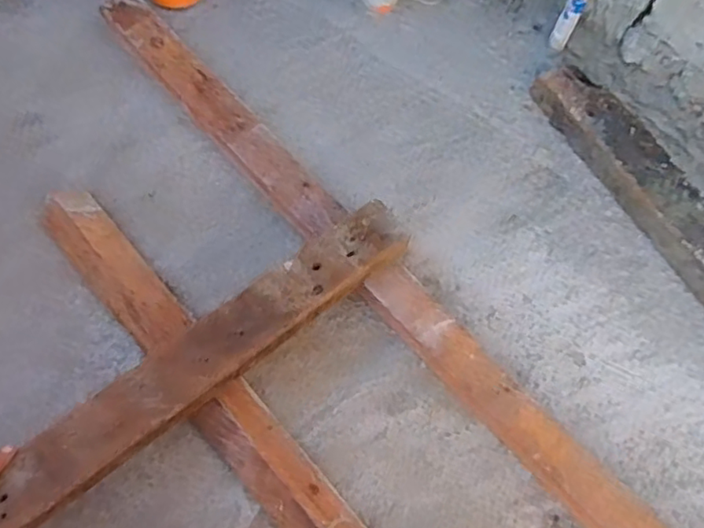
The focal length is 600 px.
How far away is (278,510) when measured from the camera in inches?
23.03

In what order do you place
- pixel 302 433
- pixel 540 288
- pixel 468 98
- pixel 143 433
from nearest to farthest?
pixel 143 433 → pixel 302 433 → pixel 540 288 → pixel 468 98

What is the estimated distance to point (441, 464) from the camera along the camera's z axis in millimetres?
642

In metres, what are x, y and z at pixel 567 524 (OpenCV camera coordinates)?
(0.219, 0.268, 0.624)

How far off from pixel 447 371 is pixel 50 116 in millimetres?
610

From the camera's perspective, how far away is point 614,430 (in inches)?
26.33

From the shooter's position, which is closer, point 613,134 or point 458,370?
point 458,370

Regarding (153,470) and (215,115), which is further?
(215,115)

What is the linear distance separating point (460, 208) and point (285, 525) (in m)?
0.424

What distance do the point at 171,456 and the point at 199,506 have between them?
61 mm

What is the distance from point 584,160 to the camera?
0.796m

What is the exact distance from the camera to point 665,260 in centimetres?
74.4

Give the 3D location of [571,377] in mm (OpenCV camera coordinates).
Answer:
(244, 128, 687)

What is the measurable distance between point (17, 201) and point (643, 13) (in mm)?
800

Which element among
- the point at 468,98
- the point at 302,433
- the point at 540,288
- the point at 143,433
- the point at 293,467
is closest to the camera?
the point at 143,433

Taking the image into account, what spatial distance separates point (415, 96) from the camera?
0.830 meters

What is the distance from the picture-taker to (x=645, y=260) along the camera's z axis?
0.747 metres

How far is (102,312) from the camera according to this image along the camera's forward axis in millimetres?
677

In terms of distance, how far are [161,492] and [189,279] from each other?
0.242 metres

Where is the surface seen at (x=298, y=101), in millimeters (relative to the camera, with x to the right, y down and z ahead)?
(-75, -218, 812)

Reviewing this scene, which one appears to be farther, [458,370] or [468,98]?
[468,98]

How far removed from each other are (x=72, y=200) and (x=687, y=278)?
0.726 meters

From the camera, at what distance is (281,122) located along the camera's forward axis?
31.23 inches
